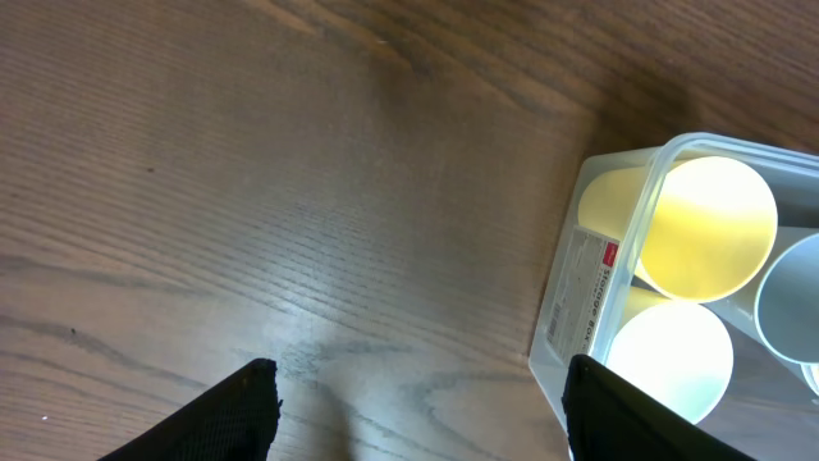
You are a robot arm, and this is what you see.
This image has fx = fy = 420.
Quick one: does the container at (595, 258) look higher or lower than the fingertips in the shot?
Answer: Higher
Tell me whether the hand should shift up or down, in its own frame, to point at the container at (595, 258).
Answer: Down
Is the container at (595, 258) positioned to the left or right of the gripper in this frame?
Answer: Right
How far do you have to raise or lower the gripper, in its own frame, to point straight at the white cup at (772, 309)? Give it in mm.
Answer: 71 mm down
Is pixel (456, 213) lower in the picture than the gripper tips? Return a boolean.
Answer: False
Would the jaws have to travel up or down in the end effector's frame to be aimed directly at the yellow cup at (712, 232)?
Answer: Down
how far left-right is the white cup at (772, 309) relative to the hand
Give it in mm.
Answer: 206 mm to the right
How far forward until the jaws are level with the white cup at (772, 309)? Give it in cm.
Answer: 12.2 cm
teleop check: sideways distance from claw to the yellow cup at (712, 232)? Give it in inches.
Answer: 6.7 in to the right
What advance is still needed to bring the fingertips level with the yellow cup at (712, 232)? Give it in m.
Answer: 0.139 m
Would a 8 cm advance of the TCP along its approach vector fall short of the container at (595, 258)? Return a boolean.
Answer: True
